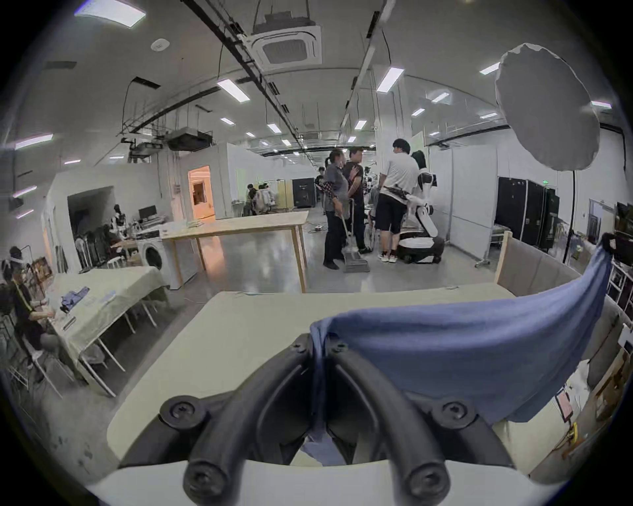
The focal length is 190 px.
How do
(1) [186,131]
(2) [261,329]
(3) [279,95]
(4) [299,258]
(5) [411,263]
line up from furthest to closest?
(3) [279,95], (1) [186,131], (5) [411,263], (4) [299,258], (2) [261,329]

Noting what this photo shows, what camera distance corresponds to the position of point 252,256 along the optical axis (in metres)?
3.17

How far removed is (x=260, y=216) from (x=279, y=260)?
86.5 cm

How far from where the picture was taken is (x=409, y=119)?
170.54 inches

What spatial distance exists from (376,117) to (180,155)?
7423 millimetres

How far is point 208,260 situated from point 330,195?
2504 mm

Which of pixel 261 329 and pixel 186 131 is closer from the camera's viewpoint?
pixel 261 329

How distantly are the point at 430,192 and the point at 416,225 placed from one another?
0.87 metres

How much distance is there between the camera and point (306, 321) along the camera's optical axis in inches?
34.33

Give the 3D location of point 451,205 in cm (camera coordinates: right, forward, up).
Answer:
(241.9, 273.6, 87.5)

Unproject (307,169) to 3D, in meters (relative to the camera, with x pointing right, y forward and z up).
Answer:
(-0.367, 7.131, 3.444)

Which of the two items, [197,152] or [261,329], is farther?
[197,152]

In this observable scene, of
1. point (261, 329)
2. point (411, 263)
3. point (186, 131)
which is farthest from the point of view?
point (186, 131)

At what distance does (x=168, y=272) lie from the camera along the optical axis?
192.4cm

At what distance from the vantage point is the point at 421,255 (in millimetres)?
2278

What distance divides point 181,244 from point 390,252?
288.5 cm

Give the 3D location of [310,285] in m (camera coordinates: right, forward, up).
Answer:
(-0.072, 2.082, -0.357)

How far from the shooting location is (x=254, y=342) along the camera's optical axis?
74.2 cm

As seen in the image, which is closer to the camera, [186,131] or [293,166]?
[186,131]

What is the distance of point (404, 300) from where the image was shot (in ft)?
3.14

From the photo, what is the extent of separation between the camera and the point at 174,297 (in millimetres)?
1865

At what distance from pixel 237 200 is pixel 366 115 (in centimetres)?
560.4

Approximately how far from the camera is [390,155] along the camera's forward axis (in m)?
2.04
